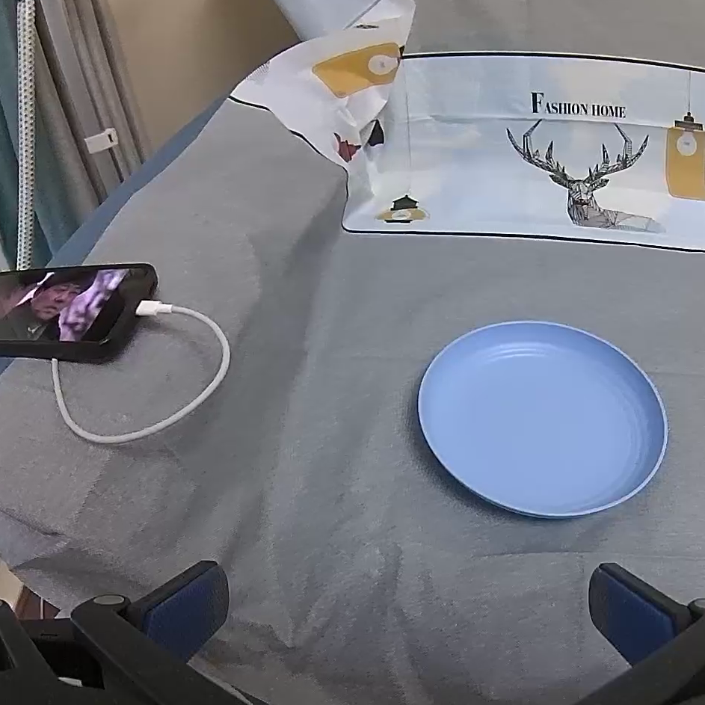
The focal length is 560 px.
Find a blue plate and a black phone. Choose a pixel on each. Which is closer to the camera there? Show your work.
Blue plate: at (542, 417), depth ≈ 44.1 cm
Black phone: at (44, 312), depth ≈ 28.9 cm
Depths: 28.9 < 44.1
Answer: black phone
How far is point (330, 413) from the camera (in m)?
0.456
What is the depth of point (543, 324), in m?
0.480
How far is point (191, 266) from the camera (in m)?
0.353
